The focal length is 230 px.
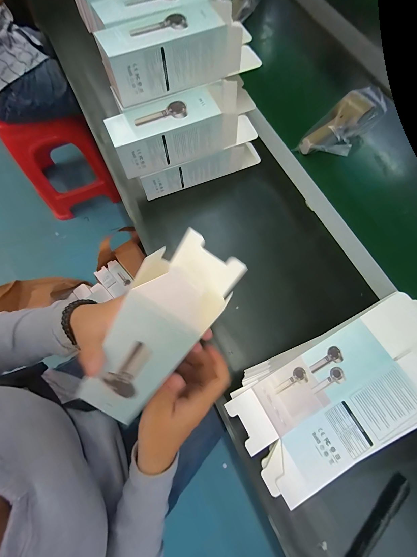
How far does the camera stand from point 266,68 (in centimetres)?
160.1

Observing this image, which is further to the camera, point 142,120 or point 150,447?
point 142,120

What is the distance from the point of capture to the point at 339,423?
0.833ft

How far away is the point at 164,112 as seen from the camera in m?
0.33

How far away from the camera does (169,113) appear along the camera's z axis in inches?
12.91

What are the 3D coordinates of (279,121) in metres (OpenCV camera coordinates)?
(0.588, -1.307, 1.905)

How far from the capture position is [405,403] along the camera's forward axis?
259 mm

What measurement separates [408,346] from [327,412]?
0.13 metres

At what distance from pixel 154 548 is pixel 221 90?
60.7 centimetres

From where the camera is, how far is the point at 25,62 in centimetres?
70.2

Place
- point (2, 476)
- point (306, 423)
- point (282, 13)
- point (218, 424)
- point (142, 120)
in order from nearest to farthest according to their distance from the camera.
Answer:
1. point (2, 476)
2. point (306, 423)
3. point (142, 120)
4. point (218, 424)
5. point (282, 13)

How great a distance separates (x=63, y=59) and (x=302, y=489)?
102.1 cm

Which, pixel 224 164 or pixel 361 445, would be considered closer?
pixel 361 445

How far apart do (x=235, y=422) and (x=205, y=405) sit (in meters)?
0.13

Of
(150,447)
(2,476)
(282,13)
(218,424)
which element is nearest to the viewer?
(2,476)

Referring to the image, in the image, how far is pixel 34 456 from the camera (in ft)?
0.69

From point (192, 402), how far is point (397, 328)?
264 mm

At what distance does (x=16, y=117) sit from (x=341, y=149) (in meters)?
1.00

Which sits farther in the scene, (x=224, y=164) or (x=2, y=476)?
(x=224, y=164)

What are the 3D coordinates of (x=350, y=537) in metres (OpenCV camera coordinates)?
(0.173, 0.316, 0.281)

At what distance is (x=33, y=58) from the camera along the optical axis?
0.71 m

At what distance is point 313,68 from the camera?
156.9cm

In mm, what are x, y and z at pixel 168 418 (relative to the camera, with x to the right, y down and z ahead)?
(-39, 137, 225)
